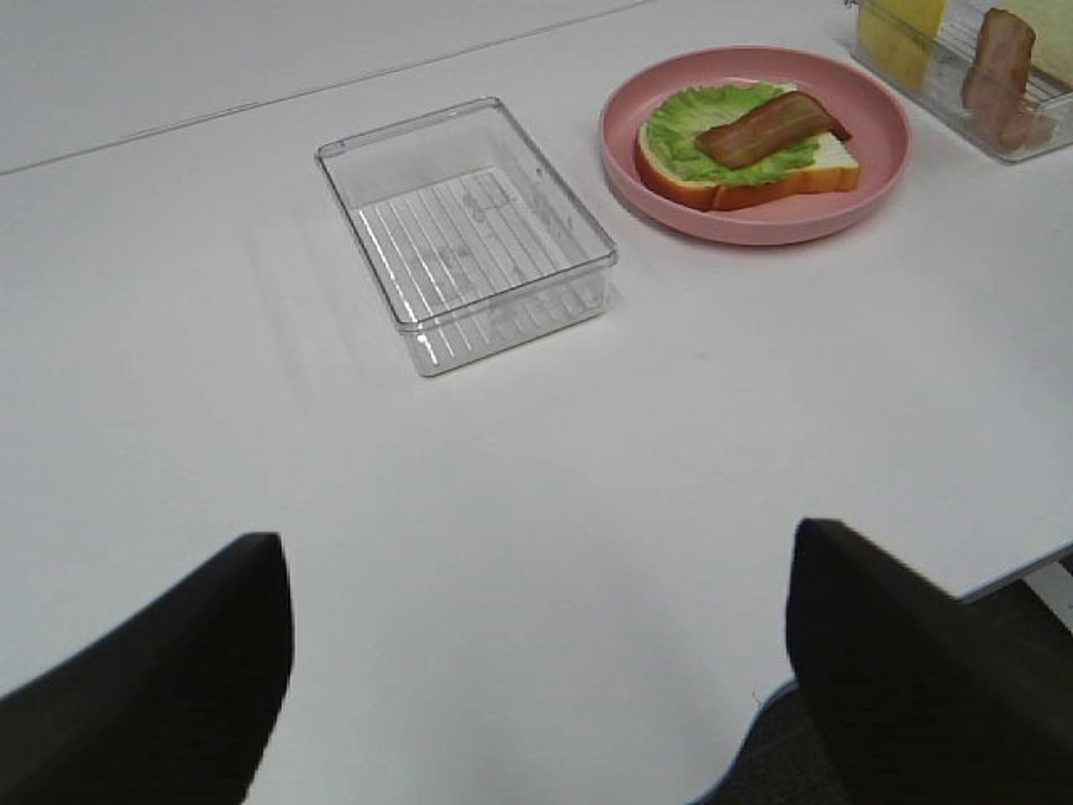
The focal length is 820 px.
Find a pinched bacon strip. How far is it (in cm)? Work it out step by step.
Position in the image: (792, 116)
Edges: (698, 147), (826, 113)
Size in pixels = sqrt((826 - 698)^2 + (147 - 113)^2) = 132 px
Actual size: about 9.1 cm
Distance = focal length * actual size / size in pixels = 820 * 9.1 / 132 = 56.5 cm
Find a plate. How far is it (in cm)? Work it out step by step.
Position in the image: (795, 218)
Edges: (602, 145), (909, 145)
Size in pixels = 909 - 602 = 307 px
Actual size: about 20.3 cm
Distance = focal length * actual size / size in pixels = 820 * 20.3 / 307 = 54.2 cm
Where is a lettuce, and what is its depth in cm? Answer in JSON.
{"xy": [691, 109], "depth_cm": 59.3}
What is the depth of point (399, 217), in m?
0.575
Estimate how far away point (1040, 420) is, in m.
0.434
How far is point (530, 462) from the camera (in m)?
0.434
